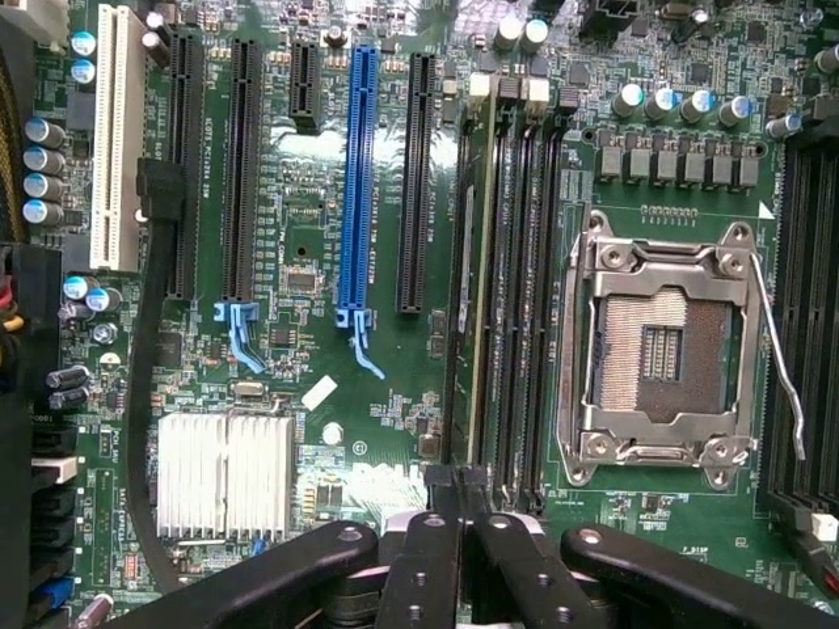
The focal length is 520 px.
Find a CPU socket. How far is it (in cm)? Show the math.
Pixel: (660, 315)
Edge pixels: (653, 464), (665, 243)
Span in pixels = √((665 - 653)² + (464 - 243)²) = 221 px
Physical span ≈ 8.2 cm
Depth = focal length × physical span / span in pixels = 520 × 8.2 / 221 = 19.3 cm
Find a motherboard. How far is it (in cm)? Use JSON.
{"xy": [479, 232], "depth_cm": 18.4}
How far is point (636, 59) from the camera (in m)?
0.190
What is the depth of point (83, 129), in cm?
17.6
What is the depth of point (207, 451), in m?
0.177
